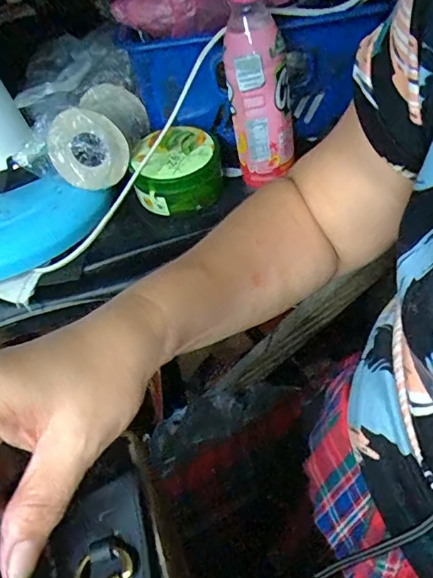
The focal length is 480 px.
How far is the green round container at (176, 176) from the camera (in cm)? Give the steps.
Opposite edges: (131, 168), (222, 168)
Physical span: about 10.5 cm
Apparent span = 222 - 131 = 91 px
Depth = focal length * physical span / apparent span = 480 * 10.5 / 91 = 55.4 cm
